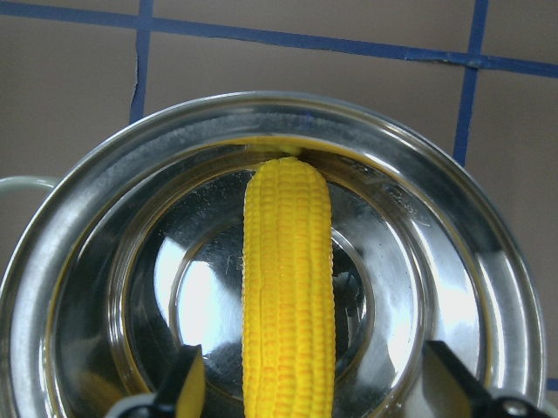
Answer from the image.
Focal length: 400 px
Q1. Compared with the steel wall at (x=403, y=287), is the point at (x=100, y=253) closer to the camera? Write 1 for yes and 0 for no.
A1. 1

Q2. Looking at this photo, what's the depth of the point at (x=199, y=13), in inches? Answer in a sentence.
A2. The point at (x=199, y=13) sits 11.4 inches from the camera.

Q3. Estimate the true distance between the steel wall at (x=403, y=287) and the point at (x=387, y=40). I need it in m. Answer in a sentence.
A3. The direct distance between the steel wall at (x=403, y=287) and the point at (x=387, y=40) works out to 0.178 meters.

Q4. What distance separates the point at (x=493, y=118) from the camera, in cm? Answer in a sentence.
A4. The distance from the camera to the point at (x=493, y=118) is 30.0 centimeters.

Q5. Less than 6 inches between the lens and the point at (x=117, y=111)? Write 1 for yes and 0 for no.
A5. 0

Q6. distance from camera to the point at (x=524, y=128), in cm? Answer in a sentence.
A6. The estimated depth of the point at (x=524, y=128) from the camera is 30.1 centimeters.

